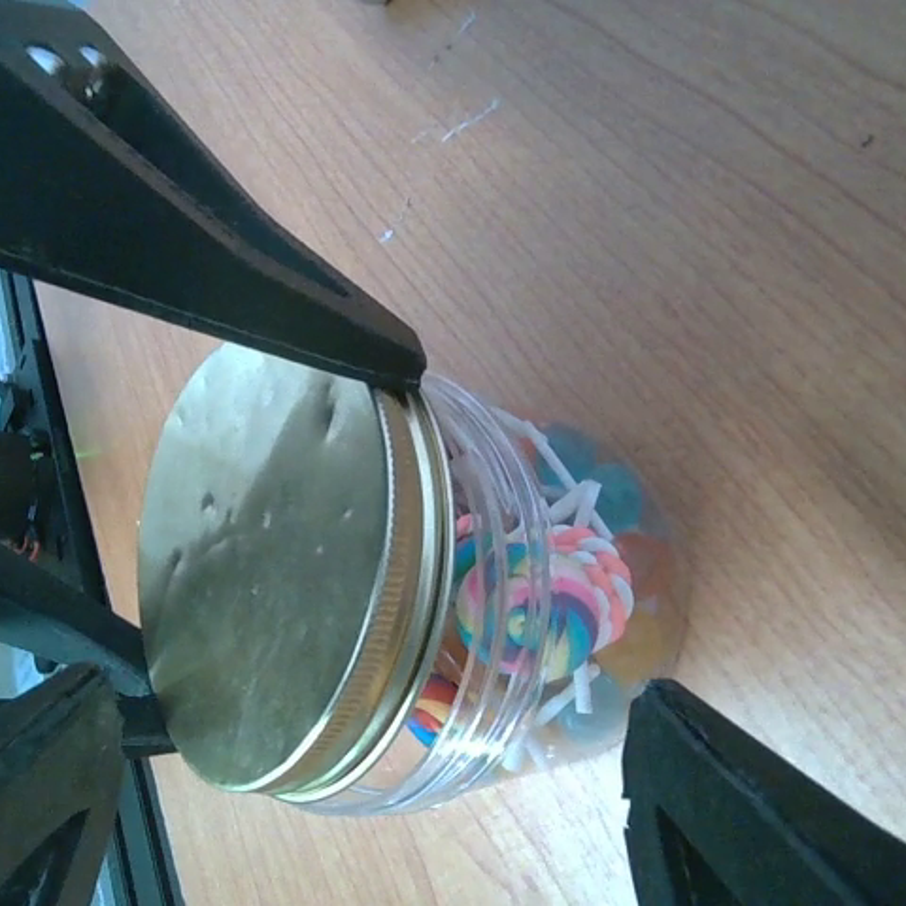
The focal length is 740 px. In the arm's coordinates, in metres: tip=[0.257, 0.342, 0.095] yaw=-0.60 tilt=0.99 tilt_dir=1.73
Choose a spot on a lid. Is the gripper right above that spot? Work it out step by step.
Lid: at (291, 527)
Going straight down, the gripper lands at: (440, 705)
Error right in the image ≈ -0.022 m
Error up in the image ≈ 0.026 m
Image right, in the arm's axes = (cos(yaw), sin(yaw)) = (cos(-0.60), sin(-0.60)) = (0.825, -0.565)
Image up, in the arm's axes = (-sin(yaw), cos(yaw)) = (0.565, 0.825)
Move = error right × image right + error up × image up = -0.022 × (0.825, -0.565) + 0.026 × (0.565, 0.825) = (-0.003, 0.034) m
Target = tip + move = (0.257, 0.342) + (-0.003, 0.034) = (0.254, 0.376) m
Length of the move = √((-0.003)² + 0.034²) = 0.034 m
Lined up (within 0.02 m)? 0.034 ≥ 0.02, so no
